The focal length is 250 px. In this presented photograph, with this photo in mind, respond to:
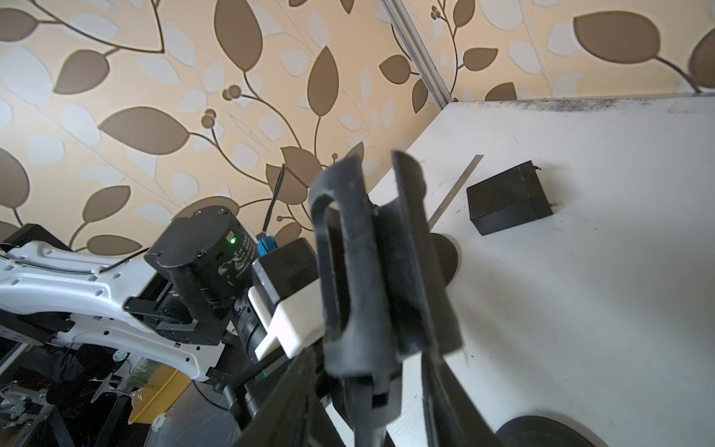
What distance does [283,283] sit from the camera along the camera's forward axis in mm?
136

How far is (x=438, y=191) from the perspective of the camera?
538mm

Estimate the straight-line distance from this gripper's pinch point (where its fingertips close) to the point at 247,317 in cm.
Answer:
14.0

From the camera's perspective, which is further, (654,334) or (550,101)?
(550,101)

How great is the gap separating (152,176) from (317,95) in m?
0.437

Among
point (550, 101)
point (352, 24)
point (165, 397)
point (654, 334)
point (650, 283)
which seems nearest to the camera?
point (654, 334)

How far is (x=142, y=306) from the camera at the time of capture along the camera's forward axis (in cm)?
25.3

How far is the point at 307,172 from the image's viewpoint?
0.714 m

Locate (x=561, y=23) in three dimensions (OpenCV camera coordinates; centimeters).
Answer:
(31.0, -28.6, 39.1)

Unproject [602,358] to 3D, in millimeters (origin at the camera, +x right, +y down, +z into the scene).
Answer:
(231, 126, 242)

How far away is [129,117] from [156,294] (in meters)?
0.498

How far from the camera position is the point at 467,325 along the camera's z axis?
13.49 inches

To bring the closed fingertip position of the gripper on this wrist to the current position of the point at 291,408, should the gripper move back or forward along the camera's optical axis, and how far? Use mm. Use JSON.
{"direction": "back", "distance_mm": 20}

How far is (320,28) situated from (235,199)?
1.498 ft

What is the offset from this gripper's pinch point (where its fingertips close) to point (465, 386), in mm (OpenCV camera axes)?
(123, 138, 208)

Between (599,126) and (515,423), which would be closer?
(515,423)

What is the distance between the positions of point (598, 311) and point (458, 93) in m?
0.609

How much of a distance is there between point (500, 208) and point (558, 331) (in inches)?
6.14

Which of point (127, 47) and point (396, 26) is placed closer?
point (127, 47)

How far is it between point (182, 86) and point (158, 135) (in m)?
0.117

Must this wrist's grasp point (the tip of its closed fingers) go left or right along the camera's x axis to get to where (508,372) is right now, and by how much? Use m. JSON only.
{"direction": "right", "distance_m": 0.164}

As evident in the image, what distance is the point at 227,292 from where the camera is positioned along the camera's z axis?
0.214 metres

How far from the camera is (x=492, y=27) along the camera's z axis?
48.2 cm

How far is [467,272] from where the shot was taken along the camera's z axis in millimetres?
386

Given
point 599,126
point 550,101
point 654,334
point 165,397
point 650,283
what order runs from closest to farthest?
point 654,334 < point 650,283 < point 599,126 < point 550,101 < point 165,397

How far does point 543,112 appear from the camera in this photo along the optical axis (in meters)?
0.471

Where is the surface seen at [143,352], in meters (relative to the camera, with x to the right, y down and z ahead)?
(-0.338, 0.190, 0.384)
